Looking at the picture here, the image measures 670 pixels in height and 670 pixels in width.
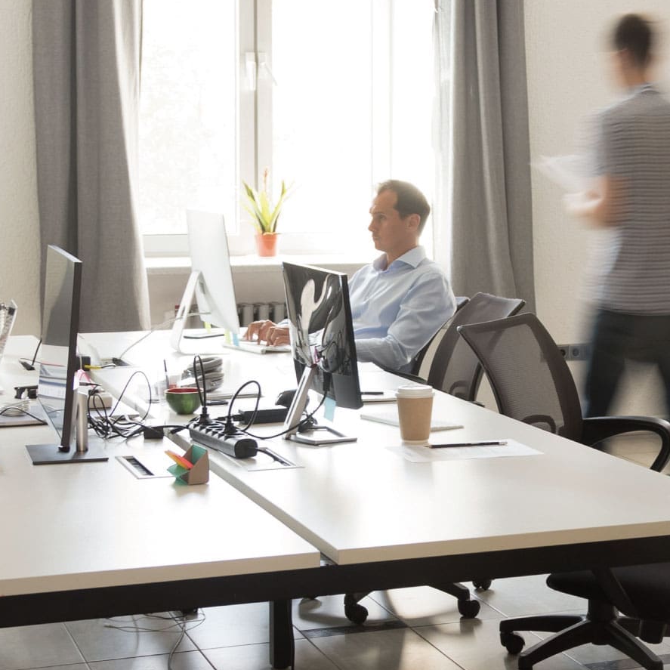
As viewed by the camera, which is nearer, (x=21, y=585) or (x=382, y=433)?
(x=21, y=585)

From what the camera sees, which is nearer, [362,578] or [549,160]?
[362,578]

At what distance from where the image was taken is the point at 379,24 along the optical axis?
5.24 metres

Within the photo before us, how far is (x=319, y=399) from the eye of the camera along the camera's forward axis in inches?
105

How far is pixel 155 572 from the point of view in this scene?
144 cm

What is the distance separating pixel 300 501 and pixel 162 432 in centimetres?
66

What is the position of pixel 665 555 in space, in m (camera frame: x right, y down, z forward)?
(0.51, 0.34, 1.68)

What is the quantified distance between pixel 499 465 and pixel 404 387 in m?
0.30

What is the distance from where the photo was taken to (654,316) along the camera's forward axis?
3226 millimetres

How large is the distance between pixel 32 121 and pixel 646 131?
2550 mm

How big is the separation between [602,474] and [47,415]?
43.4 inches

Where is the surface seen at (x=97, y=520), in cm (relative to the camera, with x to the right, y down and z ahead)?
(-37, 29, 166)

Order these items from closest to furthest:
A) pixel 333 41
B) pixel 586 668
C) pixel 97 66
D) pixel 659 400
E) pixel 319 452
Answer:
pixel 319 452 < pixel 586 668 < pixel 659 400 < pixel 97 66 < pixel 333 41

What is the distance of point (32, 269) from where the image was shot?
180 inches

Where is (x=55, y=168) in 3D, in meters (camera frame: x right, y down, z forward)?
(-1.14, -0.68, 4.38)

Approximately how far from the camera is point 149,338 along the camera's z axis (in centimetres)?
391

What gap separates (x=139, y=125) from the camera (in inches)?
190

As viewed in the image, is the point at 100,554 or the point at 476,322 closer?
the point at 100,554

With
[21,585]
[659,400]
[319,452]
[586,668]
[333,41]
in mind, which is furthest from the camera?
[333,41]

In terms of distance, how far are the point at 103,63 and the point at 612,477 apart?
3105mm

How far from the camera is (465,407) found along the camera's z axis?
2.71 meters

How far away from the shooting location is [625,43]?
3334 mm

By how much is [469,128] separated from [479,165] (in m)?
0.17
